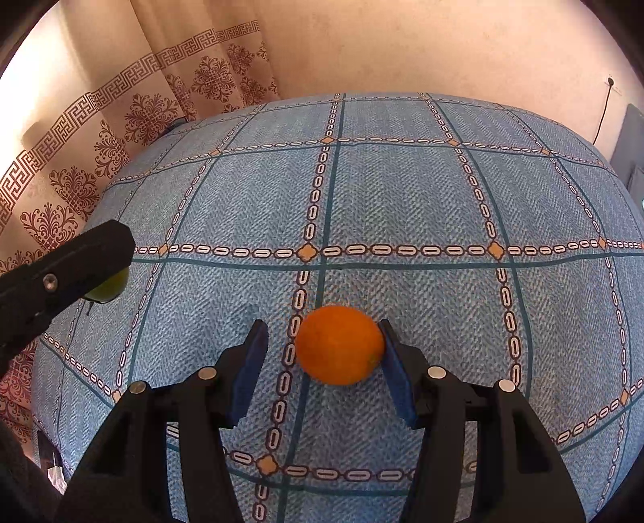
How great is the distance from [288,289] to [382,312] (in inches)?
2.21

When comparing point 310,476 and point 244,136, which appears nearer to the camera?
point 310,476

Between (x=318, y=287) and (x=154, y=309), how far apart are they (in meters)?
0.123

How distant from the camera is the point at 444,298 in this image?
126 millimetres

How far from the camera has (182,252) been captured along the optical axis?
0.568 ft

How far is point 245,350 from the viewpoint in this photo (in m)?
0.093

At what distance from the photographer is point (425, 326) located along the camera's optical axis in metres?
0.120

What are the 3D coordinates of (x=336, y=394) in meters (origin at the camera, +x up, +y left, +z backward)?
(-0.065, -0.009, -0.112)

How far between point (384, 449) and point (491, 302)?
9.9 centimetres

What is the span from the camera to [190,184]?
0.221 meters

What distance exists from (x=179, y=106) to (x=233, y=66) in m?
0.426

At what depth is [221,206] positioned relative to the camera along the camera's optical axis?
0.192 metres

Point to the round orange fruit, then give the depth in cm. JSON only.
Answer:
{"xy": [340, 345], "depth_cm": 9.9}

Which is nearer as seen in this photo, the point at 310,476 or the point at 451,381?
the point at 451,381

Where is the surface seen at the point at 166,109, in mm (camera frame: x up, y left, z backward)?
(324, 321, -369)

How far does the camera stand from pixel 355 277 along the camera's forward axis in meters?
0.142

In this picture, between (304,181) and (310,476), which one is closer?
(310,476)

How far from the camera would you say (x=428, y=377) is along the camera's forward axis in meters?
0.071
